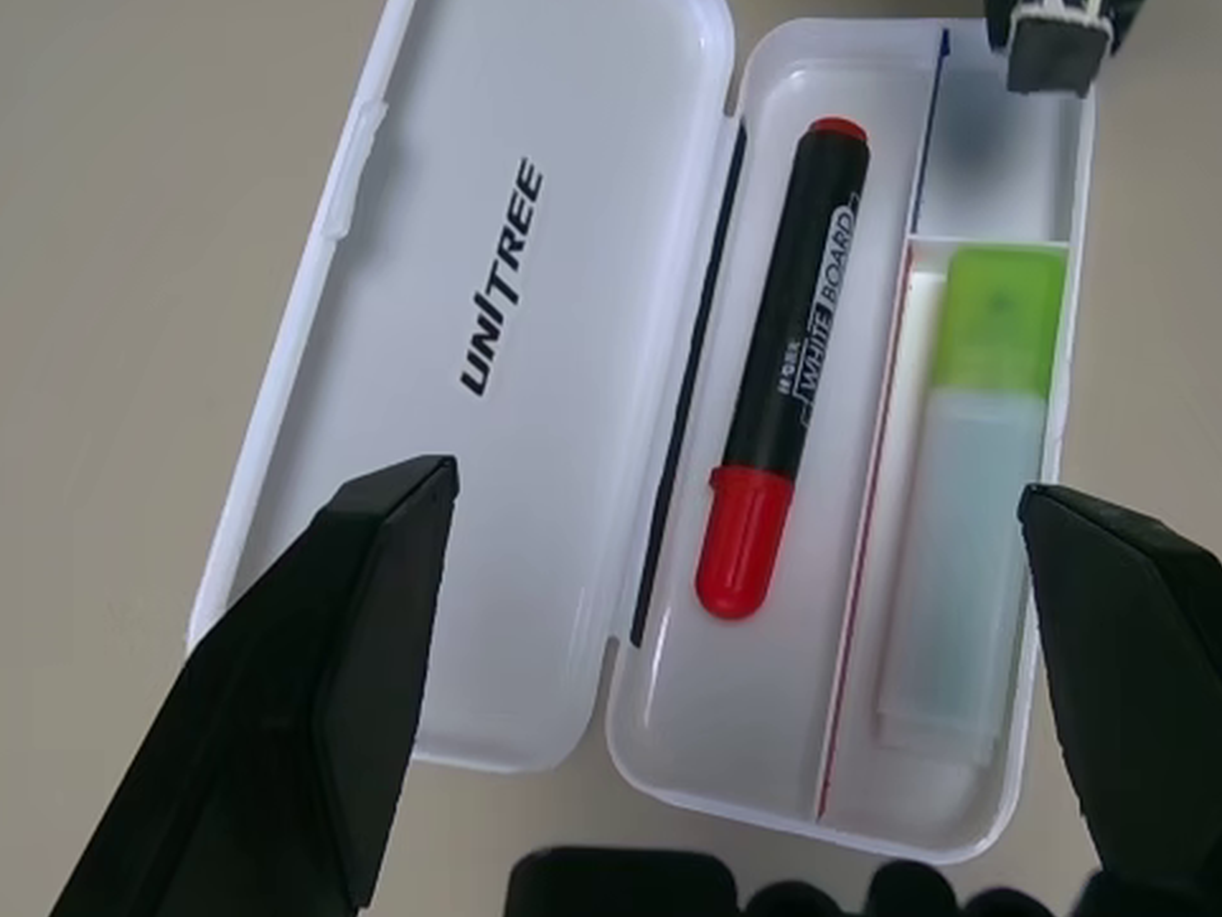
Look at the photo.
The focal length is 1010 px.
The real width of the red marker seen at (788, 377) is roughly 1.8 centimetres.
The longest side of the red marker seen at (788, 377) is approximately 12.7 centimetres.
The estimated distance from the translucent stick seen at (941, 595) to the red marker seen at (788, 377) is 6.0 centimetres.
